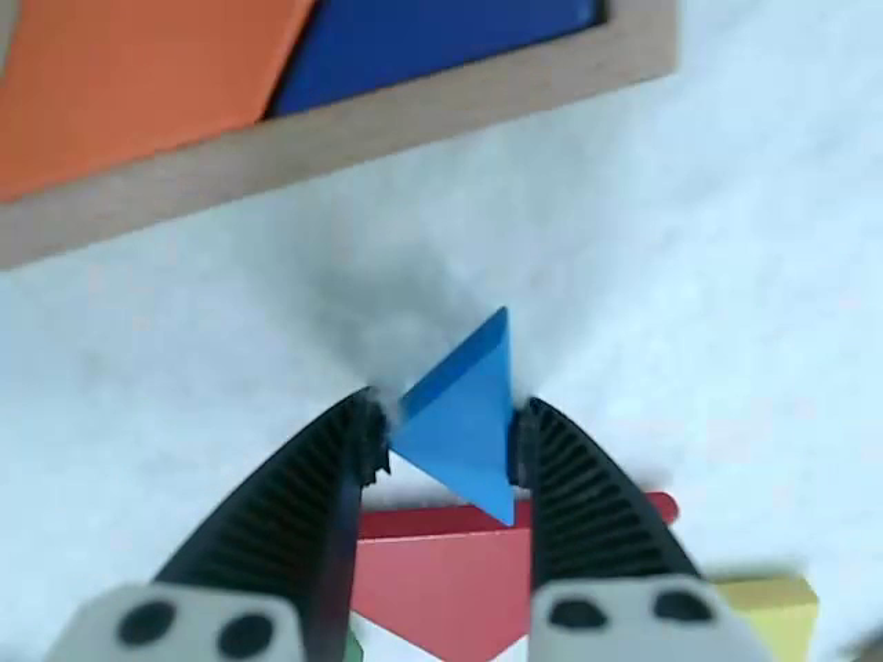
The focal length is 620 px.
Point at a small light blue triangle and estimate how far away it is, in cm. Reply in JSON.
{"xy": [462, 414], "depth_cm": 11.9}
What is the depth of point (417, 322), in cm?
12.2
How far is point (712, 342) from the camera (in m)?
0.13
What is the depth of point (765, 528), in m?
0.15
